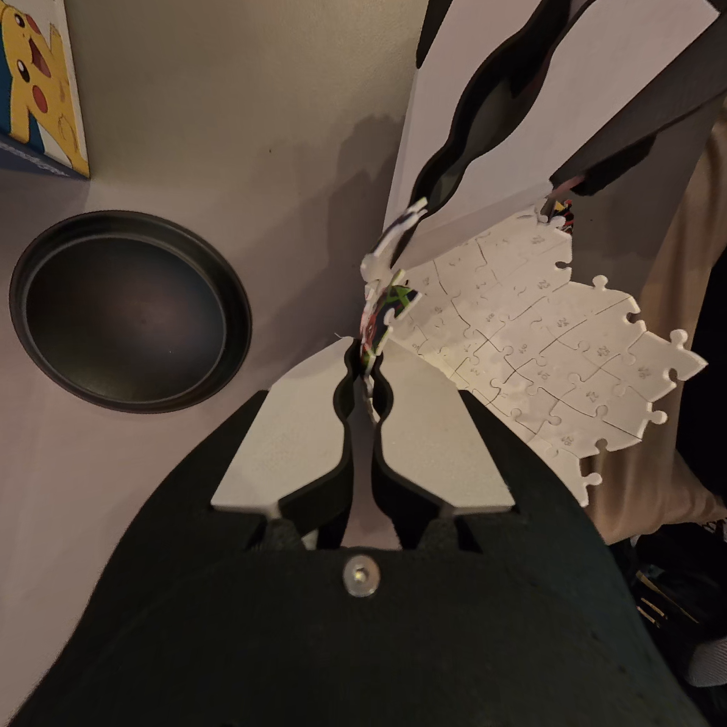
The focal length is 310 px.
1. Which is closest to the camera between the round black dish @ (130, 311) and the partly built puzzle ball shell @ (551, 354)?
the round black dish
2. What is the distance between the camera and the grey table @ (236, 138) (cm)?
about 13.3 cm
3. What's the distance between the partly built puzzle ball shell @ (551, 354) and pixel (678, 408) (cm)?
about 23.0 cm
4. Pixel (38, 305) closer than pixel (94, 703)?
nope
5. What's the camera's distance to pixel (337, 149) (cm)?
about 14.6 cm
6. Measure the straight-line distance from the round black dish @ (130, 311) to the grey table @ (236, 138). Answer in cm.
about 8.7 cm
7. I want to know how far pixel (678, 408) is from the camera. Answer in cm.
about 27.8 cm
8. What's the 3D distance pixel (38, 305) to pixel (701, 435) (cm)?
about 48.3 cm
